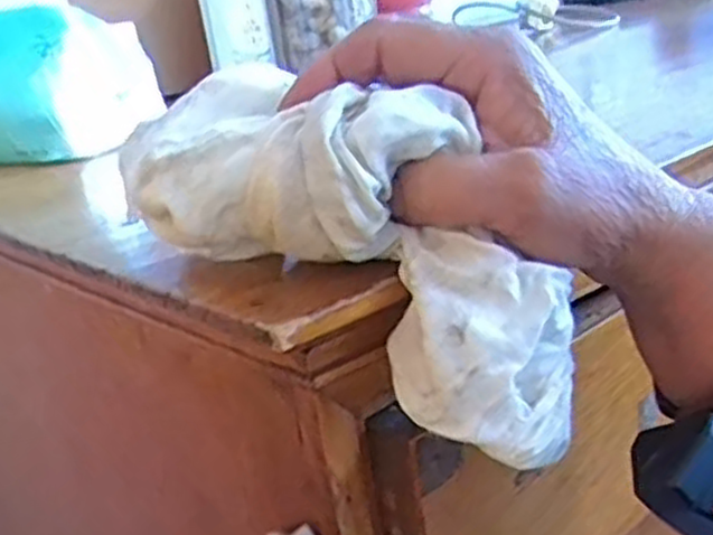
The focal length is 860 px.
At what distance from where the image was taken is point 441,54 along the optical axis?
0.27m

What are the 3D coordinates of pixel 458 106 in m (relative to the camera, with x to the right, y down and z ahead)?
(0.032, -0.048, 0.269)

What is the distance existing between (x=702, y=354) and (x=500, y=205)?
3.58 inches

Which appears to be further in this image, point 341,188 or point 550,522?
point 550,522

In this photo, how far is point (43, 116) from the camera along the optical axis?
1.711ft

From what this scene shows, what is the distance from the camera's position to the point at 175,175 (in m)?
0.27

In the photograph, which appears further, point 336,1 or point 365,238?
point 336,1

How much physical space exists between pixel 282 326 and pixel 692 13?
3.727ft

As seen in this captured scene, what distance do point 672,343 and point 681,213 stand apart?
47mm

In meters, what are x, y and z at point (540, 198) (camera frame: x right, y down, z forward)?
(0.054, -0.020, 0.251)

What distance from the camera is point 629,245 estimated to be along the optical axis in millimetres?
271

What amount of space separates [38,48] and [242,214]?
0.33 m

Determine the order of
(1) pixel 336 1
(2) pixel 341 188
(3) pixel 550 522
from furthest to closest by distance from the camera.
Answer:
(1) pixel 336 1 → (3) pixel 550 522 → (2) pixel 341 188

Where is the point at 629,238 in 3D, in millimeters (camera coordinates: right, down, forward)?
(86, -9, 269)

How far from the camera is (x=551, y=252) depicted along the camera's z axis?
0.27 meters

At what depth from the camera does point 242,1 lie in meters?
0.73

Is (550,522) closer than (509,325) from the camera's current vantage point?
No

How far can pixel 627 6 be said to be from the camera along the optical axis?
46.05 inches

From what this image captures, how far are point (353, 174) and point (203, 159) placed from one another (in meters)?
0.05

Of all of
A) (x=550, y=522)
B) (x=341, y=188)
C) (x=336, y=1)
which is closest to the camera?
(x=341, y=188)

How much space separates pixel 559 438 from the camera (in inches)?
10.82

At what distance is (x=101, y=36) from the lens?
553 mm

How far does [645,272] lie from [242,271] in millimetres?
134
